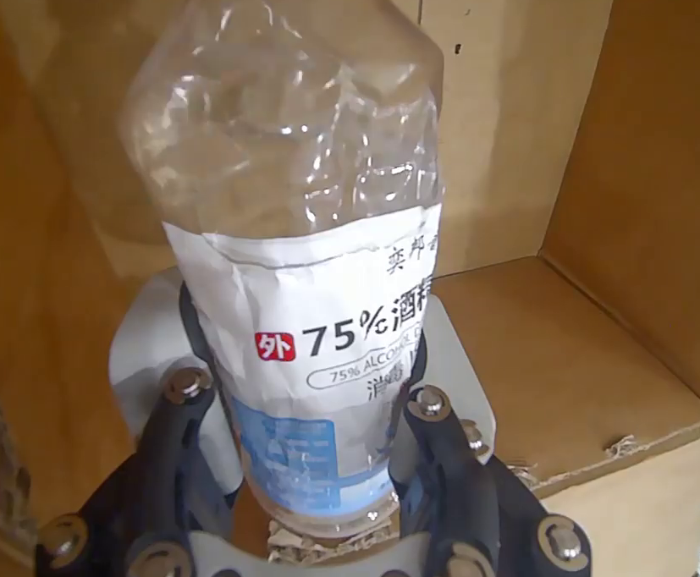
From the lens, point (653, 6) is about 21.3 centimeters away.
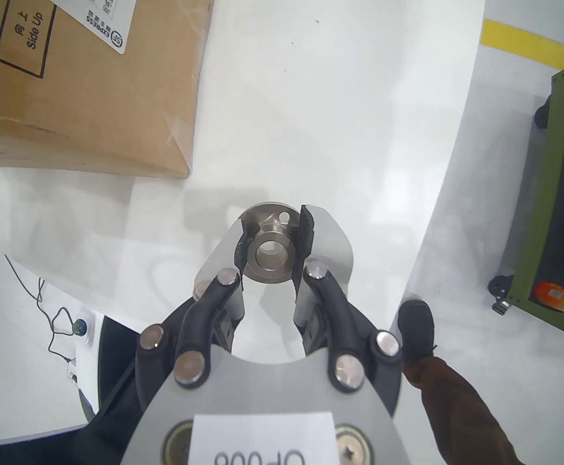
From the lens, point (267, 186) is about 16.6 centimeters away.
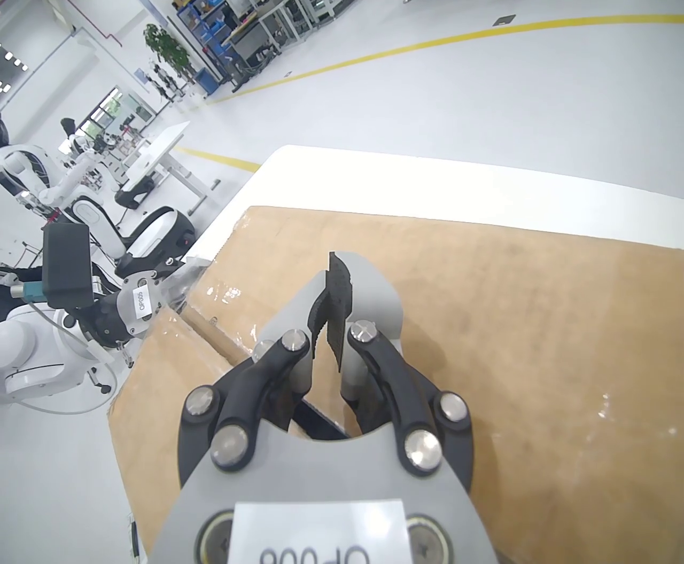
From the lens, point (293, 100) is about 260.3 centimeters away.
